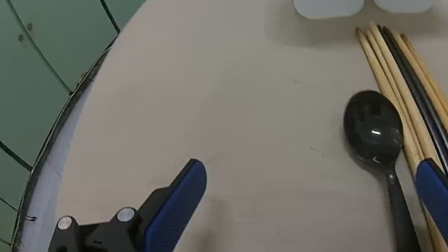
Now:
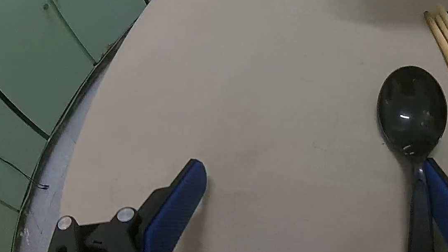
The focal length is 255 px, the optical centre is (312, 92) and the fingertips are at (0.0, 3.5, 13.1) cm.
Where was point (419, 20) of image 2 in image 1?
[351, 36]
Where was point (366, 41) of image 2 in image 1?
[301, 61]
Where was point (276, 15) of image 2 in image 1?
[227, 44]
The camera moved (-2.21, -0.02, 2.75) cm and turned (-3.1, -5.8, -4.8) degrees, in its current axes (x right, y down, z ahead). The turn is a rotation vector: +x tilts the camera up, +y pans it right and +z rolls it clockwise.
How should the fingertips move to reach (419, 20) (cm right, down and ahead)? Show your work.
Same point in image 1: (351, 36)
Lens distortion: too large to triangulate
Depth ~ 17.1 cm
Right of the camera ~ 7.9 cm
Down from the camera ~ -5.3 cm
Offset = (right, down, depth) - fingertips = (7.9, -5.3, 17.1) - (0.0, 3.5, 13.1) = (7.9, -8.8, 4.0) cm
Would the fingertips close on that exact spot? no
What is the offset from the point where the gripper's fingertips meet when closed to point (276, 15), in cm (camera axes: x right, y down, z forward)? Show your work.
Same point in image 1: (227, 44)
Lens distortion: too large to triangulate
Depth ~ 18.5 cm
Right of the camera = (x - centre x) * depth / focal length = (276 - 312) * 18.5 / 255 = -2.6 cm
Down from the camera = (y - centre y) * depth / focal length = (15 - 92) * 18.5 / 255 = -5.6 cm
Offset = (right, down, depth) - fingertips = (-2.6, -5.6, 18.5) - (0.0, 3.5, 13.1) = (-2.6, -9.1, 5.4) cm
Would the fingertips close on that exact spot? no
